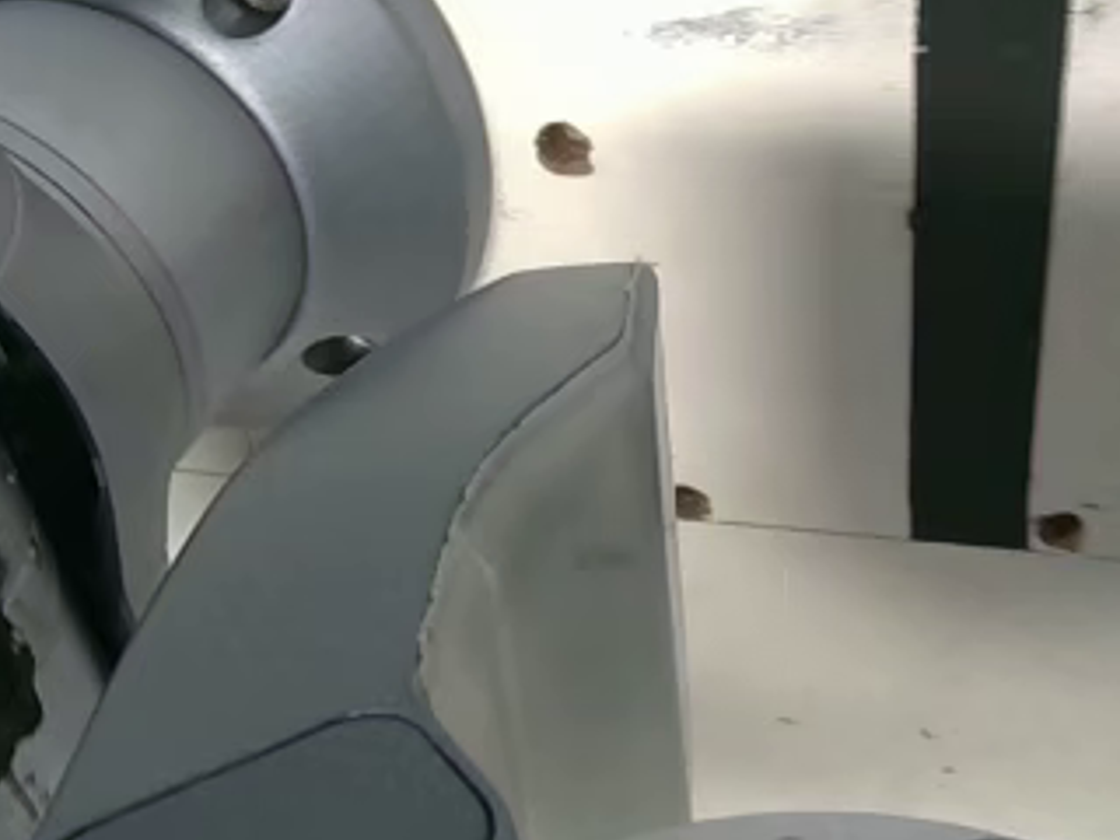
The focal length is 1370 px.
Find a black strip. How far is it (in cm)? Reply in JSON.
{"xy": [1006, 50], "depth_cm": 18.4}
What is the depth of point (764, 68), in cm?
19.4
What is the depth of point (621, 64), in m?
0.198
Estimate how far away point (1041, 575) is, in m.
0.238
